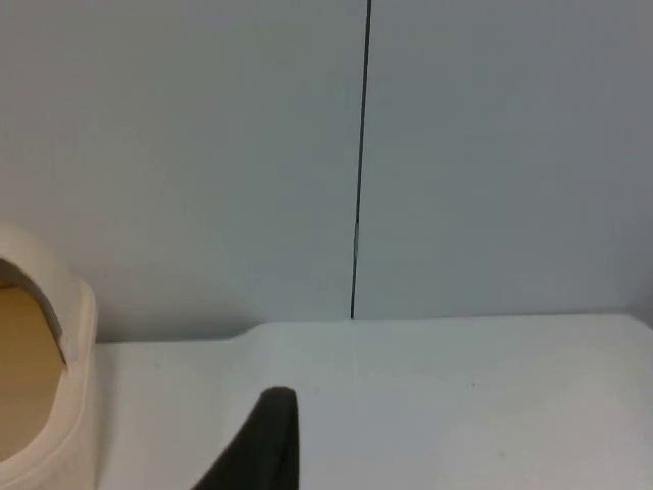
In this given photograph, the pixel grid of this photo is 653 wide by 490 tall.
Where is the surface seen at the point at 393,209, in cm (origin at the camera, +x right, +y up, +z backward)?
(7.1, 5.6, -65.1)

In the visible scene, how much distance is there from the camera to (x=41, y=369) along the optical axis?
1.612ft

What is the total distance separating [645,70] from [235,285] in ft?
1.509

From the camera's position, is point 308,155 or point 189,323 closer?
point 308,155

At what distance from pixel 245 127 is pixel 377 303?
0.906 feet

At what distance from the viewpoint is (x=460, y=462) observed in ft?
1.989

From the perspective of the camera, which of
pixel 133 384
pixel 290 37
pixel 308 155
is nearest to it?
pixel 290 37

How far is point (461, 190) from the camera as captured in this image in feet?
2.105

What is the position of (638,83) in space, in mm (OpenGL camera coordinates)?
(288, 165, -577)

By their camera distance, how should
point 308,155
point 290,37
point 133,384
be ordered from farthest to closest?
point 133,384
point 308,155
point 290,37

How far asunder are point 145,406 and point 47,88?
0.328 metres

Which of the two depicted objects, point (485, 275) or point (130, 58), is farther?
point (485, 275)

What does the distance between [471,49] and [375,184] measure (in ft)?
0.508

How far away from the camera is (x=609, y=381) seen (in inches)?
27.41

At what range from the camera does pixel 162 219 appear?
2.092 ft

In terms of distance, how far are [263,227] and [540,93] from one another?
0.297m

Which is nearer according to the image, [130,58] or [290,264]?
[130,58]

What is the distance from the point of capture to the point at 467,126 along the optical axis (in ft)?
1.946

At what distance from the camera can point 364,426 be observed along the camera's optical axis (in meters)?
0.640

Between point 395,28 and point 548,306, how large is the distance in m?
0.408

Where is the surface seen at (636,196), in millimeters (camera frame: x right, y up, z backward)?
(329, 70, -665)

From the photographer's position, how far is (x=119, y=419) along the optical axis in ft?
2.114

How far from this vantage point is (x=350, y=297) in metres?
0.729
